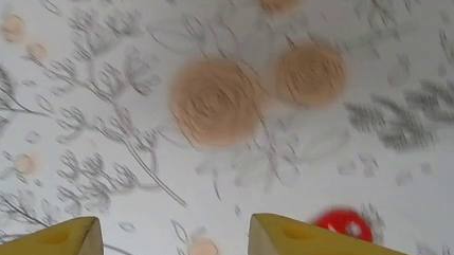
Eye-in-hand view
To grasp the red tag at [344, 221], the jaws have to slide right.
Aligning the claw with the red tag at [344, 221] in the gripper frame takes 6.9cm to the right and 5.1cm down.
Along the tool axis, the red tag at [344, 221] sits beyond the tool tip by 5.5cm.
